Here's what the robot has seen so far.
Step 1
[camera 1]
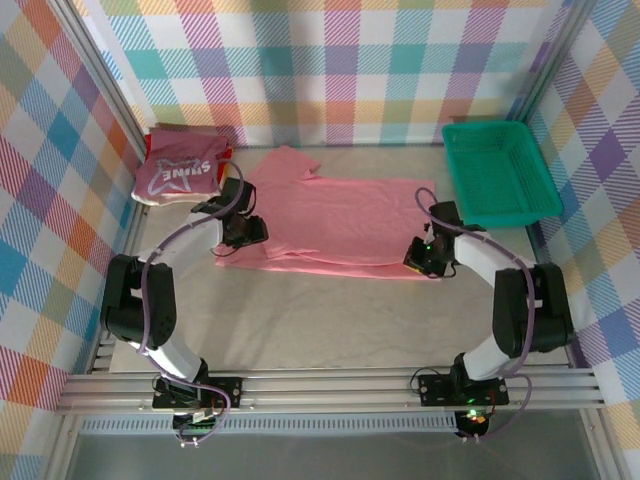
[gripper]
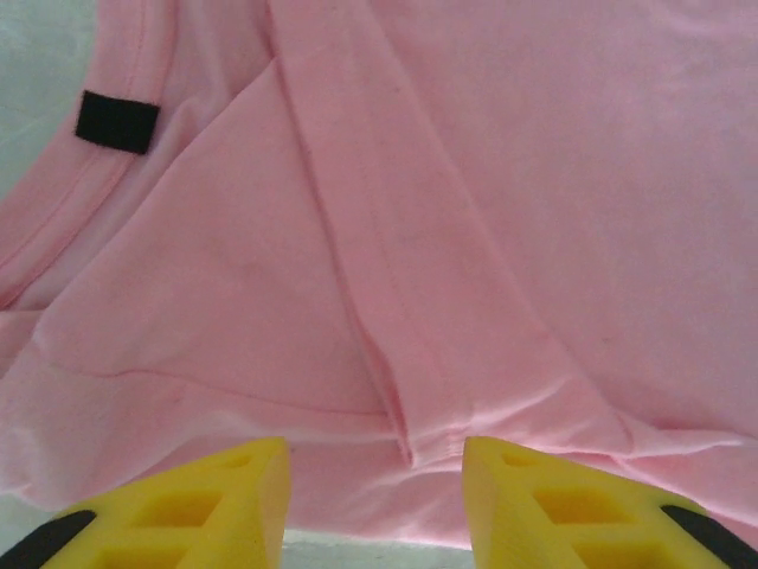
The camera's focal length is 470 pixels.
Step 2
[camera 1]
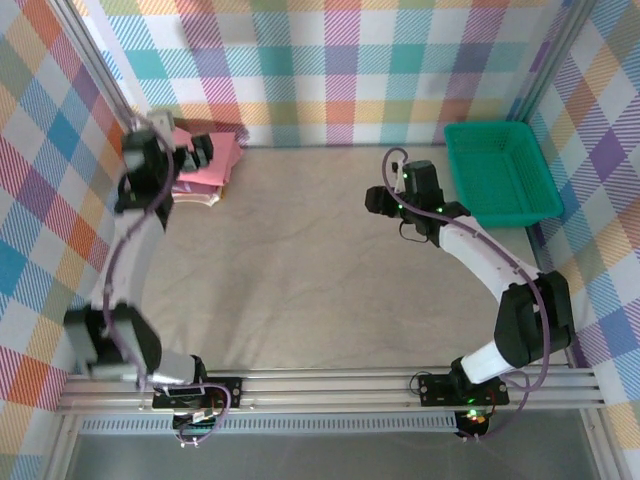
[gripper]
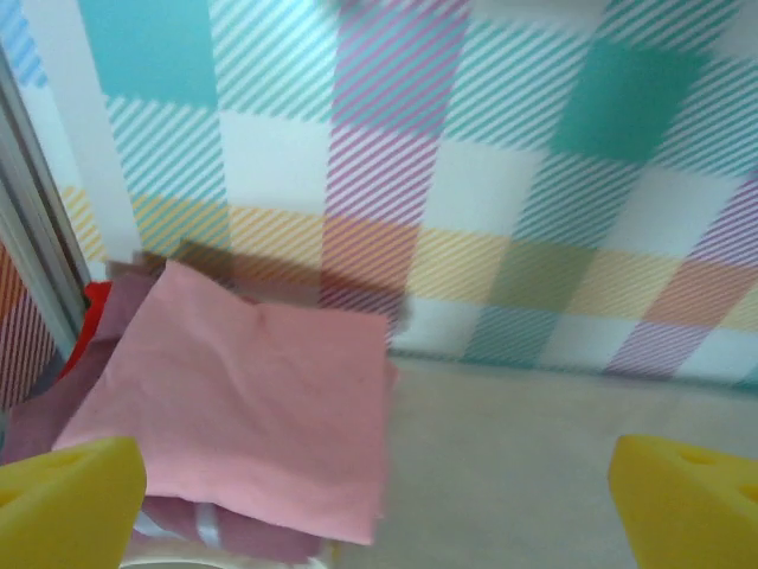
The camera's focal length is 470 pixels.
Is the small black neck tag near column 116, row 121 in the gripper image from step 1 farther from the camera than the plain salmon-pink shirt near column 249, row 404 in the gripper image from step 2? no
